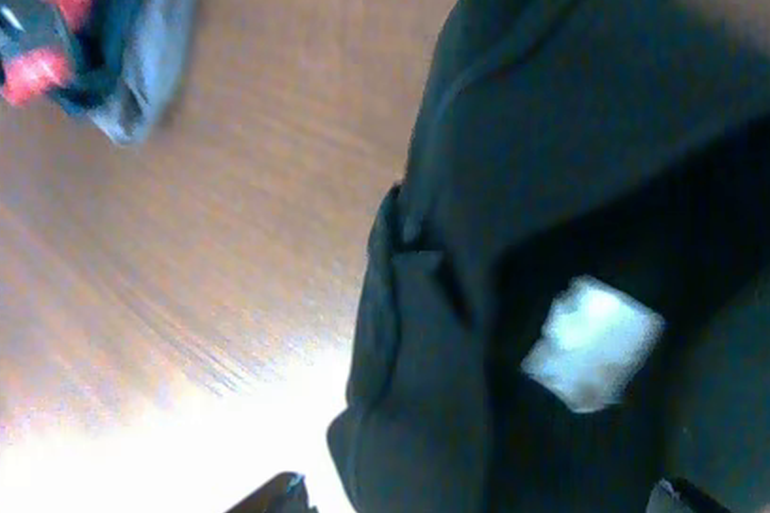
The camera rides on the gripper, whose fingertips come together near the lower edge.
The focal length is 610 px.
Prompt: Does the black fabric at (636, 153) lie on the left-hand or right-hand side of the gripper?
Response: Right

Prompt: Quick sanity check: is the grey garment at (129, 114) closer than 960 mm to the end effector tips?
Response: Yes

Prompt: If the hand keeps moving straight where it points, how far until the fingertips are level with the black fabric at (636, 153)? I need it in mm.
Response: 37 mm

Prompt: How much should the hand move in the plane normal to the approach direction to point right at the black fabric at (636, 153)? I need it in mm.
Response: Right 28 mm, then up 47 mm

